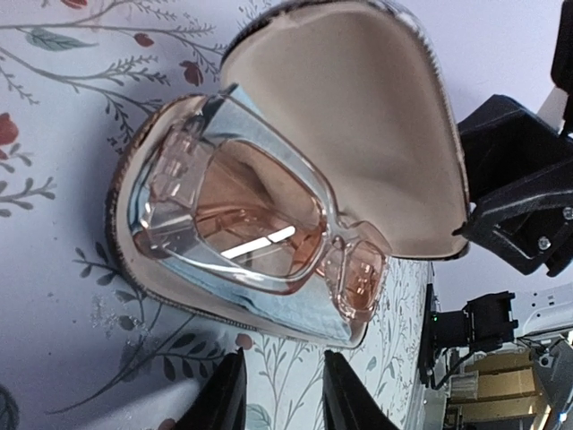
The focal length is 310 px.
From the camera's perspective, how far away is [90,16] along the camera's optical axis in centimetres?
7.1

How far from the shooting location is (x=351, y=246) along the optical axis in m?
0.101

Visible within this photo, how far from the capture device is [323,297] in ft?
0.281

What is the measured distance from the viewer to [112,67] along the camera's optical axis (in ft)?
0.255

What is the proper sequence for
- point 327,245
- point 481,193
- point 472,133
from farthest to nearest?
1. point 481,193
2. point 472,133
3. point 327,245

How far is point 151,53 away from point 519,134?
0.593ft

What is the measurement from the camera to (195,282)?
0.215 ft

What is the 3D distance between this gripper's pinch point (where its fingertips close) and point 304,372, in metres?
0.049

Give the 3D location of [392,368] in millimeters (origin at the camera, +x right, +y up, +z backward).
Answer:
(106, -154, -259)

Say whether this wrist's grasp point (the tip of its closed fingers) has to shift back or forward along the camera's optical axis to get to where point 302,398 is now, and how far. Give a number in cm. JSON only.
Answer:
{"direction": "forward", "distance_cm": 3.4}

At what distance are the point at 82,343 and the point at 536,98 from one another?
25.94 inches

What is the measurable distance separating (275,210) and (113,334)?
56 mm

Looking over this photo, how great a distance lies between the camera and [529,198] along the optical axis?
0.092 metres

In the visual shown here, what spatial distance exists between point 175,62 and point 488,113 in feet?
0.484

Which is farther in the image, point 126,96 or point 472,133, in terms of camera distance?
point 472,133

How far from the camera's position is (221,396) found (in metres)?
0.066

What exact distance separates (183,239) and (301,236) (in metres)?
0.036

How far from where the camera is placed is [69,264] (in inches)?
2.37

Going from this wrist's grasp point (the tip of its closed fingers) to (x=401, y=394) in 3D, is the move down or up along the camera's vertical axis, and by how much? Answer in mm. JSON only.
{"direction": "down", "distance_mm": 151}

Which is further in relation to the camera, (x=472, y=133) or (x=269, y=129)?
(x=472, y=133)

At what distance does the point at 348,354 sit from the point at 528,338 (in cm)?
72.1

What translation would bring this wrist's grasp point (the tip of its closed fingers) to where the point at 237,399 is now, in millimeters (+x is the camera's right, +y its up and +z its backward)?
(-14, -3, 17)

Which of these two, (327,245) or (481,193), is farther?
(481,193)

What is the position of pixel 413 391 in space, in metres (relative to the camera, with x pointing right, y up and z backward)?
(0.169, -0.237, -0.328)

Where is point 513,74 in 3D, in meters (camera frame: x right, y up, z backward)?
(0.413, 0.245, -0.405)

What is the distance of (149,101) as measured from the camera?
0.089 m

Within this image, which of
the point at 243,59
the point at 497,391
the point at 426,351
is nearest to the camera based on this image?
the point at 243,59
